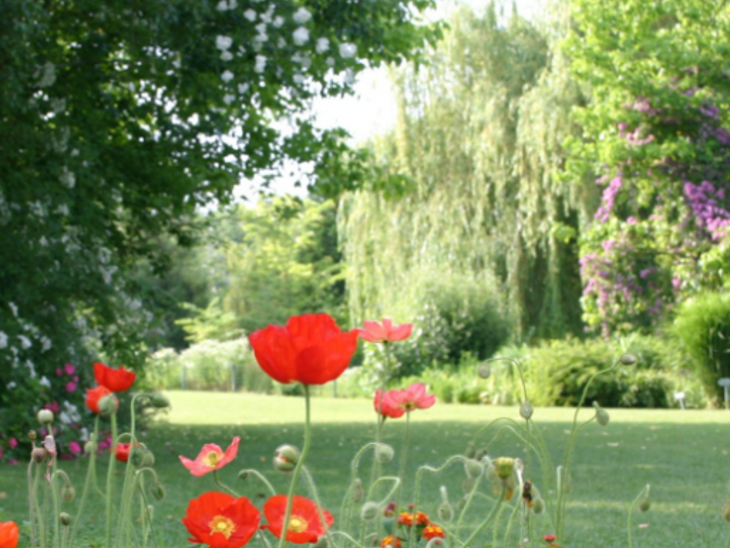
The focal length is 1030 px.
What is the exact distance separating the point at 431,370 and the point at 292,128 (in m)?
7.23

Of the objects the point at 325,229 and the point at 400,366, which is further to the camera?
the point at 325,229

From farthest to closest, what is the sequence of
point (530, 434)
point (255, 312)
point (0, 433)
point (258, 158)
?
1. point (255, 312)
2. point (258, 158)
3. point (0, 433)
4. point (530, 434)

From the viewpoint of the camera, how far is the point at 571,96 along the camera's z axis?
15.6 m

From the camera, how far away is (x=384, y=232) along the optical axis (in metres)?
16.5

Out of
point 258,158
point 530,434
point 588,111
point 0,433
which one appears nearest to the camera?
point 530,434

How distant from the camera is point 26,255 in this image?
6.74 meters

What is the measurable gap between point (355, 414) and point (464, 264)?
564 cm

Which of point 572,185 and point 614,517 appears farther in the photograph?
point 572,185

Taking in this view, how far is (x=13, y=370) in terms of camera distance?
6560 mm

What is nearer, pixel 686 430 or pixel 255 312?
pixel 686 430

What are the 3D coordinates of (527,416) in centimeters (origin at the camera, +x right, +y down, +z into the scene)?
(28, 25, 180)

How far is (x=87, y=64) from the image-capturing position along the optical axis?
23.6 ft

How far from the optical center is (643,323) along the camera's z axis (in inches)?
587

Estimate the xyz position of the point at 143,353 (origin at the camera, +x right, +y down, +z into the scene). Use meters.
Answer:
(-1.68, 0.60, 7.67)

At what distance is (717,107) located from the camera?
14555 millimetres

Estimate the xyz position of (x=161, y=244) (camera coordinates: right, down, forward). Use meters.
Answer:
(-1.90, -0.28, 9.58)

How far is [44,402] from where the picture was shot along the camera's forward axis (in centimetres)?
656

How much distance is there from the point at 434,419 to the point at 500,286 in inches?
244

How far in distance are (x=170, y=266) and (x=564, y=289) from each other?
854 centimetres

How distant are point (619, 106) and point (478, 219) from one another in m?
2.57

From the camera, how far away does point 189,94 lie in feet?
21.6

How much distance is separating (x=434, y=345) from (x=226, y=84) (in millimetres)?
9598
